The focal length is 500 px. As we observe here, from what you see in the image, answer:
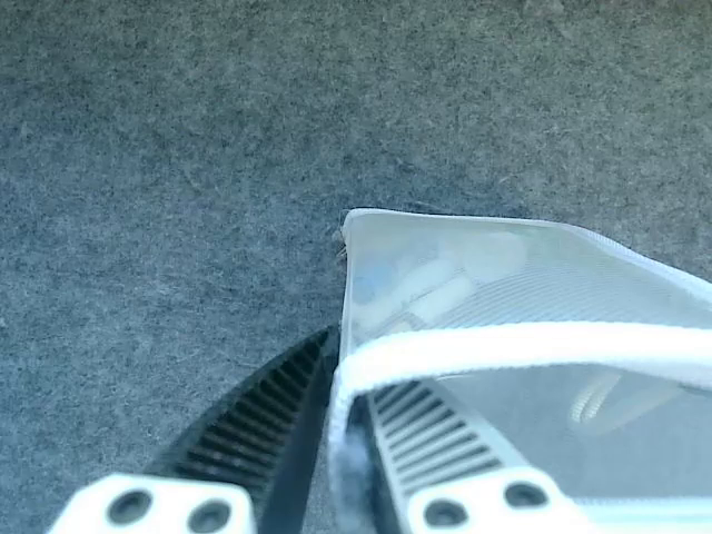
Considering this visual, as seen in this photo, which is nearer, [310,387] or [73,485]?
[310,387]

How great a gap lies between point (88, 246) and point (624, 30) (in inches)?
13.77

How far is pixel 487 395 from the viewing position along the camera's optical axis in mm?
263

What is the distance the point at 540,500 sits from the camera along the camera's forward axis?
7.2 cm

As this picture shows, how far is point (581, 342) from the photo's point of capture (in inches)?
3.25

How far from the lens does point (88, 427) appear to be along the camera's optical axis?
0.29m

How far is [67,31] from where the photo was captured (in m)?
0.31

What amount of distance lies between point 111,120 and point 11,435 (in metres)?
0.19

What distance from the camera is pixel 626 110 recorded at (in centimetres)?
30.5

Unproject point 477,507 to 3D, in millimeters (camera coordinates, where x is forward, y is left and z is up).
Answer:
(68, -17, -32)

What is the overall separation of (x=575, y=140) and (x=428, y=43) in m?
0.11

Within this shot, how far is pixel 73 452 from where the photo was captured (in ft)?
0.93

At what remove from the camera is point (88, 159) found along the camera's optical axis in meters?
0.30

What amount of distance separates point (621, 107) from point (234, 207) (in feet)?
0.79

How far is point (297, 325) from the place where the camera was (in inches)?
11.48

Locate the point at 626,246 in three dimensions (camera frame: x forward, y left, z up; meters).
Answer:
(0.298, -0.160, 0.013)

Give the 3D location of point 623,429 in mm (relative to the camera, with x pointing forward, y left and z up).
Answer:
(278, -148, -89)

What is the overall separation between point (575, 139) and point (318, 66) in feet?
0.53

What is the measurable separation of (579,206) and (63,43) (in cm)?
32.7

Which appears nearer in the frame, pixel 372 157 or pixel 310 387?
pixel 310 387

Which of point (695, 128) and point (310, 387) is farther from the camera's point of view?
point (695, 128)
